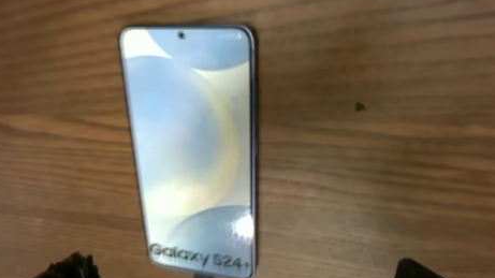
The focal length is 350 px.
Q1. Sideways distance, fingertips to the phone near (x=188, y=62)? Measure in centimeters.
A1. 3 cm to the left

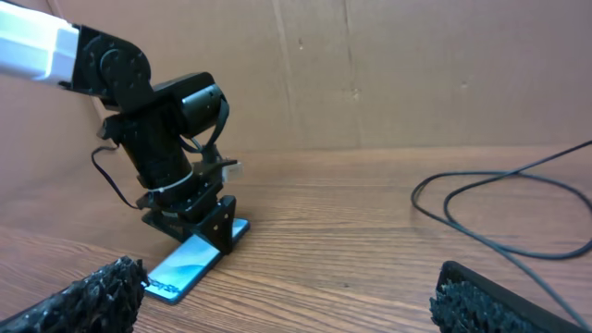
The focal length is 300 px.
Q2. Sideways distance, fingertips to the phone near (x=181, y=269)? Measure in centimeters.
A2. 15 cm to the left

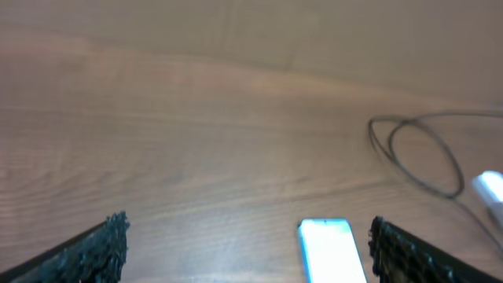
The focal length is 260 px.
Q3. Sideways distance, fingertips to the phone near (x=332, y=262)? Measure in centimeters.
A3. 10 cm to the right

